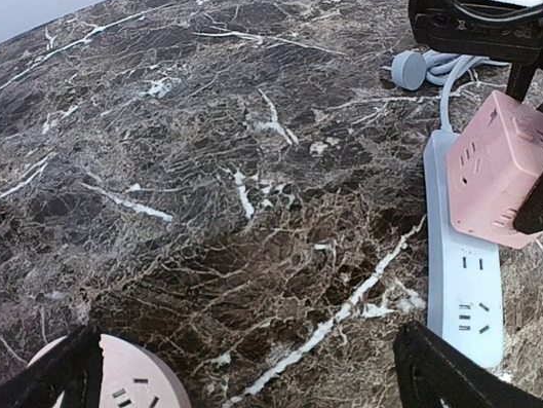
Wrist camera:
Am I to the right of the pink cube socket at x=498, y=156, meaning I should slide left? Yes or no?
no
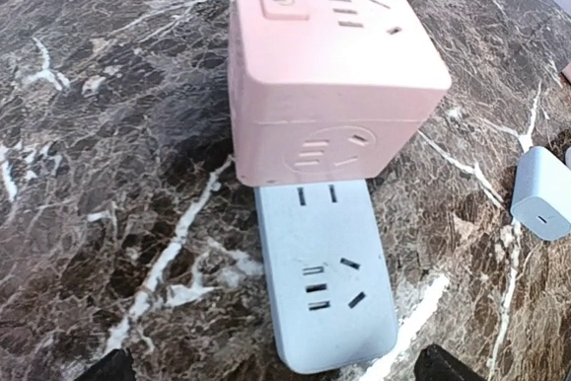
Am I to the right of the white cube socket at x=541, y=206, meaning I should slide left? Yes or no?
no
